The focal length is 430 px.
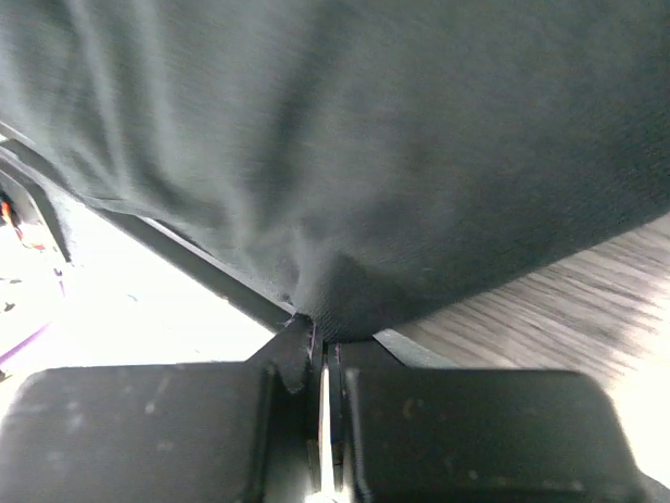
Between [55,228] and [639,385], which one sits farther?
[55,228]

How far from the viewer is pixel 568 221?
70 millimetres

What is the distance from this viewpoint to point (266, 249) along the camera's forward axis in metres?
0.12

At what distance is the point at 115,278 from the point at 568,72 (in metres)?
0.28

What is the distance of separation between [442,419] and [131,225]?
0.22 m

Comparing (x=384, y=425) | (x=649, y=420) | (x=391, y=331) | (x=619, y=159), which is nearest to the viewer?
(x=384, y=425)

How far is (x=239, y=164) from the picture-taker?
0.339ft

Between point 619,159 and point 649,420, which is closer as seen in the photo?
point 619,159

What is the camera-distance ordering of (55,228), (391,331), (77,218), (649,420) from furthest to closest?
(55,228) > (77,218) > (391,331) > (649,420)

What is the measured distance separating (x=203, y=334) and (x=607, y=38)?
207 millimetres

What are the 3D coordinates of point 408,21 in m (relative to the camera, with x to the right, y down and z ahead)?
(0.011, -0.034, 0.063)

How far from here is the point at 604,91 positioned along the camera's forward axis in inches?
2.20

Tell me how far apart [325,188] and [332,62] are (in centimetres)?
2.7

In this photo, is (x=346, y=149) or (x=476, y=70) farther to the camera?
(x=346, y=149)

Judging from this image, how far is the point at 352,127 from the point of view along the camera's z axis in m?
0.08

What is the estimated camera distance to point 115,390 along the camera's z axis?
0.111 ft

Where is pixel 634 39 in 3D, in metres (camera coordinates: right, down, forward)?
(0.036, -0.026, 0.051)

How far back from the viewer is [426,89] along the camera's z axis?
0.224 feet

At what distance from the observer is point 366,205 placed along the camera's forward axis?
0.09m

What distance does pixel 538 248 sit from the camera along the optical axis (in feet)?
0.25

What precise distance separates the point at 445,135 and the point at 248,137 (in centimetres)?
4.6

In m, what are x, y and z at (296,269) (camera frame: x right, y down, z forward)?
(-0.011, 0.005, 0.118)

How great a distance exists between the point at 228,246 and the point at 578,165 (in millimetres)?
105
